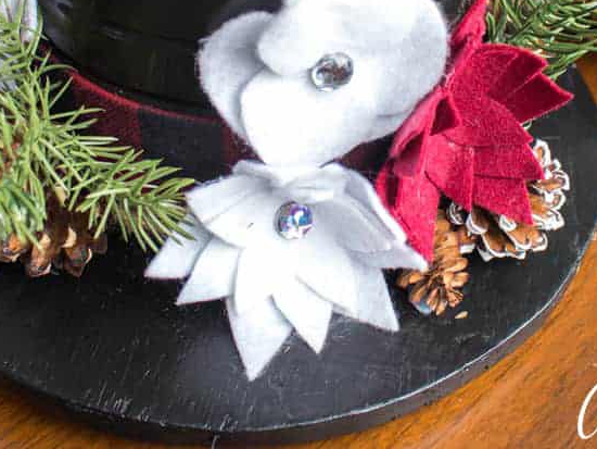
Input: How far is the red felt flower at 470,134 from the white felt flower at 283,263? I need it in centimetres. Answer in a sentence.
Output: The distance is about 6.6 cm.
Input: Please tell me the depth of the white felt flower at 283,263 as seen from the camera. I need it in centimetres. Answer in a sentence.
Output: It's roughly 36.5 cm from the lens.
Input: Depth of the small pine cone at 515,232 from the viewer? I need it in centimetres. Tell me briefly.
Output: 38.5 cm or so.
